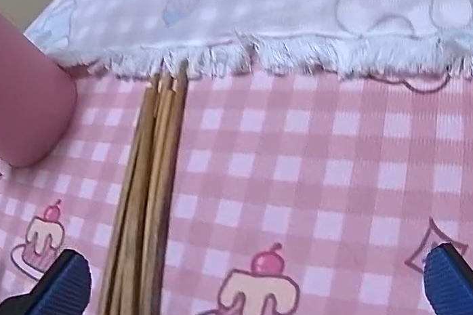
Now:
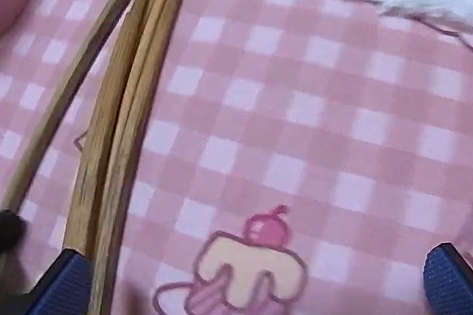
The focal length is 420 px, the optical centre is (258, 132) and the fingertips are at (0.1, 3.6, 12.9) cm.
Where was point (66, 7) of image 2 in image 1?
[104, 116]
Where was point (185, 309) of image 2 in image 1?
out of view
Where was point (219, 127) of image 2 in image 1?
[227, 192]
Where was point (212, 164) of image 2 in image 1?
[224, 220]
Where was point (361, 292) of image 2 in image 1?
[343, 301]
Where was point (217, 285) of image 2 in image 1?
[235, 309]
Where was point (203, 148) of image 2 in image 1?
[217, 209]
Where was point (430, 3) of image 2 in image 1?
[375, 63]
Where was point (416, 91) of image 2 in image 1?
[373, 137]
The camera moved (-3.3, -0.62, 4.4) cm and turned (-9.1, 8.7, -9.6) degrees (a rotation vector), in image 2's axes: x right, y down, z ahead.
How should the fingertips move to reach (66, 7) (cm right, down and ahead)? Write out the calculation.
In image 1: (104, 116)
Lens distortion: too large to triangulate
Estimated depth ≈ 18.8 cm
Right of the camera ≈ -9.7 cm
Down from the camera ≈ -6.2 cm
From the fingertips = (right, down, depth) − fingertips = (-9.7, -6.2, 18.8) − (0.1, 3.6, 12.9) = (-9.8, -9.8, 5.9) cm
Between the fingers? no
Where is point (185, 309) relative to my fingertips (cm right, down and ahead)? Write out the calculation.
In image 1: out of view, so can't triangulate
Estimated depth ≈ 12.9 cm
Right of the camera ≈ -2.4 cm
Down from the camera ≈ 5.9 cm
From the fingertips = (right, down, depth) − fingertips = (-2.4, 5.9, 12.9) − (0.1, 3.6, 12.9) = (-2.5, 2.3, 0.0) cm
Between the fingers? no
